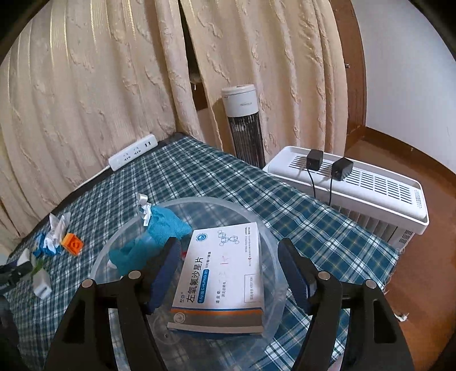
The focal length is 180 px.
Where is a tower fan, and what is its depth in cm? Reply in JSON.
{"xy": [239, 99], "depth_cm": 50.7}
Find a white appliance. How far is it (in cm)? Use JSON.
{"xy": [379, 200], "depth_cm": 32.5}
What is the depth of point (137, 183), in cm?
37.6
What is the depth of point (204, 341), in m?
0.116
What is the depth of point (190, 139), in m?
0.521
